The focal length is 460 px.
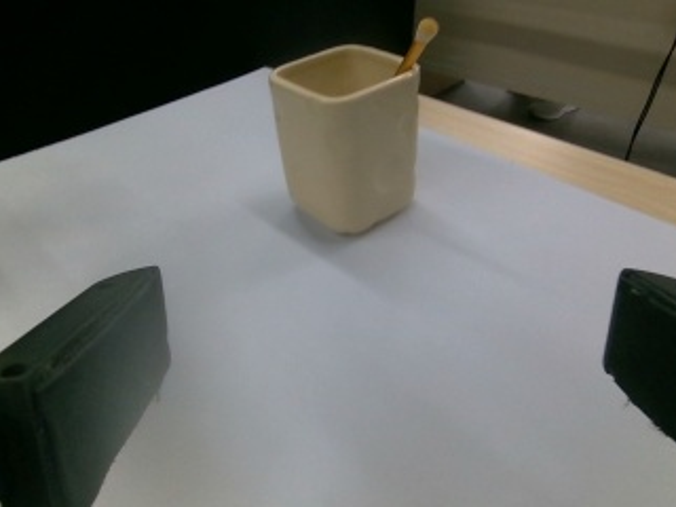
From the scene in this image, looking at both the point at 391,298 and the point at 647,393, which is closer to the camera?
the point at 647,393

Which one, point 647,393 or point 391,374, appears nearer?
point 647,393

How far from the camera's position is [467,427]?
0.740 ft

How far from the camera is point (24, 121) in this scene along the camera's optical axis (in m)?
0.737

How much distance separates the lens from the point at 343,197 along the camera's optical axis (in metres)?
0.314

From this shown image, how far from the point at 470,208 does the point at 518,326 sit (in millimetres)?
118

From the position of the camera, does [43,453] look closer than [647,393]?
Yes

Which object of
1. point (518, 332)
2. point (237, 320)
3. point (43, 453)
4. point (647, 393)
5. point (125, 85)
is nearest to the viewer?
point (43, 453)

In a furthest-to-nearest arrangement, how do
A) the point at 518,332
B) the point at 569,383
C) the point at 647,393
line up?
the point at 518,332
the point at 569,383
the point at 647,393

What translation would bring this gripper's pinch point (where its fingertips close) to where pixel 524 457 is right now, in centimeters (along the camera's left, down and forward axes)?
(-7.8, 8.7, 10.1)

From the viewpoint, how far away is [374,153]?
30.1cm

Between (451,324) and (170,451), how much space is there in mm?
169

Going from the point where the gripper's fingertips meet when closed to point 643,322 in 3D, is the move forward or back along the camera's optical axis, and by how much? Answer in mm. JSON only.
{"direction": "back", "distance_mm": 33}

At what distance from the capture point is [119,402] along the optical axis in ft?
0.238

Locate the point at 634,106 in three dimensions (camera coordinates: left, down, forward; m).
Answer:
(-0.814, -0.403, 1.240)

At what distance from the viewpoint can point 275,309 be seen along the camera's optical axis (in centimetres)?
29.5

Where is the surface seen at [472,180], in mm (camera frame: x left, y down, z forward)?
(-113, -61, 385)

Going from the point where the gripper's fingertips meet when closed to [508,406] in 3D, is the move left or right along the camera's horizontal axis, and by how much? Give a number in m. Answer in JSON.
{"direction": "right", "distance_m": 0.077}

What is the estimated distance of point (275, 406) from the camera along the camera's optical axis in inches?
9.58

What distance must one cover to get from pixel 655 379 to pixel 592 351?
198 mm

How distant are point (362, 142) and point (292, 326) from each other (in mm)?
123

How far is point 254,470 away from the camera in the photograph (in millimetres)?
219

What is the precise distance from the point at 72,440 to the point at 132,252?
31.4 cm

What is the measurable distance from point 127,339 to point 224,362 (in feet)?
0.657

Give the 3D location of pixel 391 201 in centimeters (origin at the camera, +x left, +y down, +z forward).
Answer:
(-4.0, -3.8, 33.8)

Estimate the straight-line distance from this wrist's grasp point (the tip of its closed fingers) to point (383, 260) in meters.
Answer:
0.209

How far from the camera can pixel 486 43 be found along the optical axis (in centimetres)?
141.5
